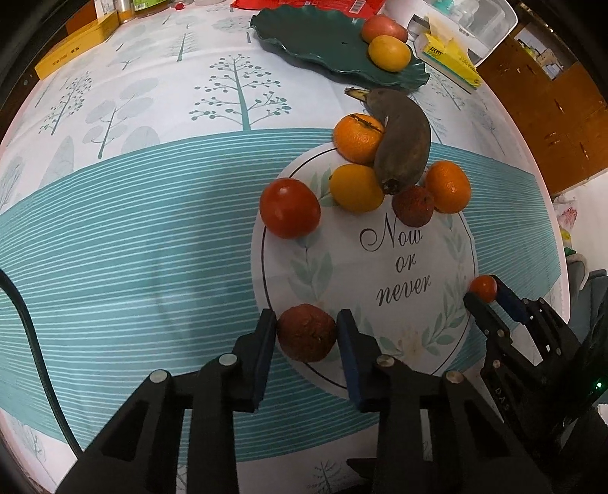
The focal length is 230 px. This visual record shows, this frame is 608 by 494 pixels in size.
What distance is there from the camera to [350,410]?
0.130 meters

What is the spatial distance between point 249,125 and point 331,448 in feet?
0.799

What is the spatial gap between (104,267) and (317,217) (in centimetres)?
14.3

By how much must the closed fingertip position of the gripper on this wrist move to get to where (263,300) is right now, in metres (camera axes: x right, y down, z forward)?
(-0.022, -0.010, 0.003)

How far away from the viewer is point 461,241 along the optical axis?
181mm

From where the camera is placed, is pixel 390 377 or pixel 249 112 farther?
pixel 249 112

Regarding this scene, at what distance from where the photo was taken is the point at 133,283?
0.116 metres

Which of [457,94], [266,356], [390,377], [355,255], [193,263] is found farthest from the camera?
[457,94]

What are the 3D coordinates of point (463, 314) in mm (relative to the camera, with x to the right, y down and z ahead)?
(141, 50, 166)

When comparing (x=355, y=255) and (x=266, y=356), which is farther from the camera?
(x=355, y=255)

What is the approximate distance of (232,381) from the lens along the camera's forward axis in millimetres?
70

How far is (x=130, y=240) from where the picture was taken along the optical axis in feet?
0.396

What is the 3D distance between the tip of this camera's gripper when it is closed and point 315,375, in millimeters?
38

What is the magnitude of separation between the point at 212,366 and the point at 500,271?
28.2cm

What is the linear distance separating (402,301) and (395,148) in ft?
0.336

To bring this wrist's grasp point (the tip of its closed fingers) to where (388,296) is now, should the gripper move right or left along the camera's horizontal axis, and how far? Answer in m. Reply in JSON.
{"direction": "right", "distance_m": 0.060}

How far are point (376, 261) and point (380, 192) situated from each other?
0.047 meters

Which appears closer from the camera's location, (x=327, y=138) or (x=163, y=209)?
(x=163, y=209)

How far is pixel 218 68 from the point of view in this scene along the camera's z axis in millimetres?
164

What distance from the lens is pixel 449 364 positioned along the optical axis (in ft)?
0.503

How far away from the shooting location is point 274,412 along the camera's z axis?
0.120 metres

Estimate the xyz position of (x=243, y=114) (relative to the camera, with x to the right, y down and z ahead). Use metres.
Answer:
(-0.047, -0.114, 0.157)

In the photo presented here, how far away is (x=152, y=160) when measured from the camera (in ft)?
0.439

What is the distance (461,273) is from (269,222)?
170 mm

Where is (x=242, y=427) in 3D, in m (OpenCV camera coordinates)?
(-0.037, 0.105, 0.113)

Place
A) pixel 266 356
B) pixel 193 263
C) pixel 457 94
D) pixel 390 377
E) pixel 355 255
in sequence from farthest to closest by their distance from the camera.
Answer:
pixel 457 94 → pixel 355 255 → pixel 193 263 → pixel 266 356 → pixel 390 377

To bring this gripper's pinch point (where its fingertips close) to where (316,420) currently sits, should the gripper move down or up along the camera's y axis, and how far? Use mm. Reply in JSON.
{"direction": "down", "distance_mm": 70}
